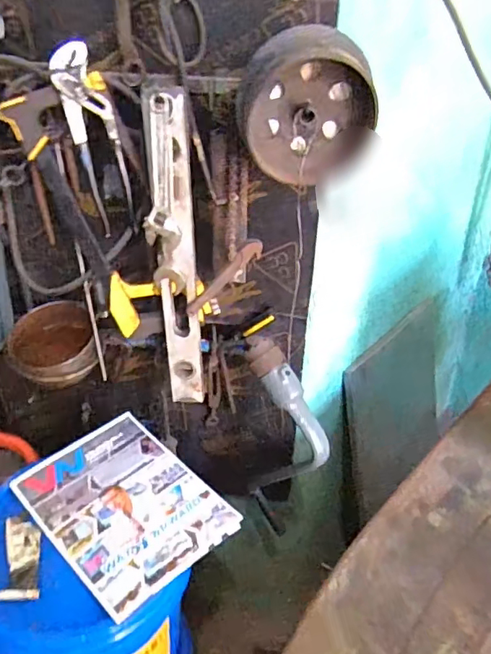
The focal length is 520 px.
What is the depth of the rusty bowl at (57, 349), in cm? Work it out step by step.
Endpoints: (5, 347), (96, 348)
Actual size ≈ 15.3 cm
Size in the image = √((96 - 5)² + (348 - 347)²) = 91 px
Distance from the camera = focal length × actual size / size in the image = 520 × 15.3 / 91 = 87.4 cm
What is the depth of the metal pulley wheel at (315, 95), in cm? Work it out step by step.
Endpoints: (306, 24), (306, 186)
Actual size ≈ 20.3 cm
Size in the image = 186 - 24 = 162 px
Distance from the camera = focal length × actual size / size in the image = 520 × 20.3 / 162 = 65.2 cm
